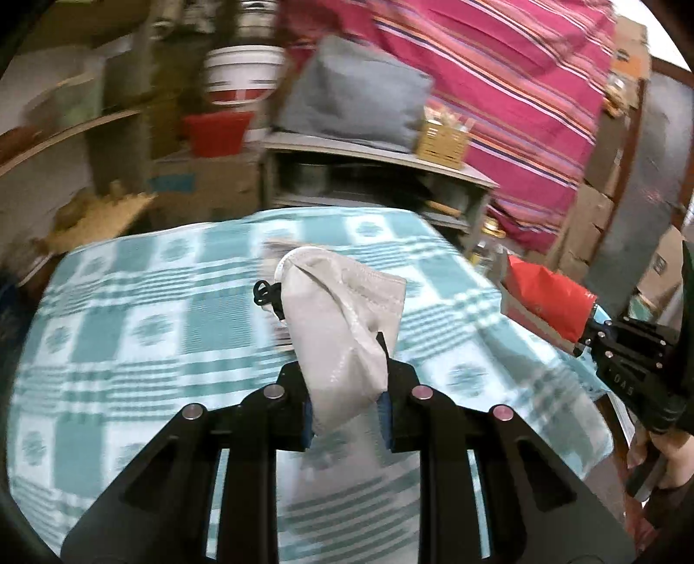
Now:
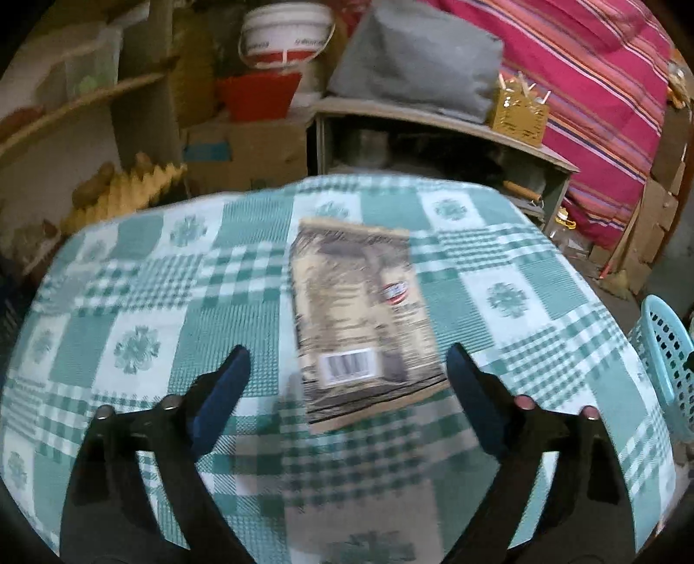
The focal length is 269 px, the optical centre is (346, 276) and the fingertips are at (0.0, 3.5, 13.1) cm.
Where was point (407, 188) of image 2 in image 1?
[337, 215]
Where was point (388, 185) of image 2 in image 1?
[323, 213]
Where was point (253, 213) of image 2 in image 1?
[227, 237]
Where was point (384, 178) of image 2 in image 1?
[320, 209]
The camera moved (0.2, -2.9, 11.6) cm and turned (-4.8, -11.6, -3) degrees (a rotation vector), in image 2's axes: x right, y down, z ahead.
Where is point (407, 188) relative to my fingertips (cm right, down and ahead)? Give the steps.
Match in image 1: (337, 215)
Lens distortion: too large to triangulate
Depth ≈ 33.5 cm
Right of the camera ≈ 8.0 cm
Down from the camera ≈ -11.5 cm
From the fingertips = (right, down, depth) - fingertips = (8.0, -11.5, 33.5) - (0.0, 3.5, 13.1) = (8.0, -15.0, 20.4) cm
If I closed now, would that point be between the fingertips? no
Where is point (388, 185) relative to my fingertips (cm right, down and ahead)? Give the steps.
Match in image 1: (323, 213)
Lens distortion: small
Without the rotation = (323, 213) rotated by (4.8, 11.6, 3) degrees = (382, 189)
Shift in x = 382 - 388 = -6 px, too small to triangulate
Depth ≈ 33.1 cm
Right of the camera ≈ 5.4 cm
Down from the camera ≈ -11.8 cm
From the fingertips = (right, down, depth) - fingertips = (5.4, -11.8, 33.1) - (0.0, 3.5, 13.1) = (5.4, -15.3, 20.0) cm
If I closed now, would that point be between the fingertips? no
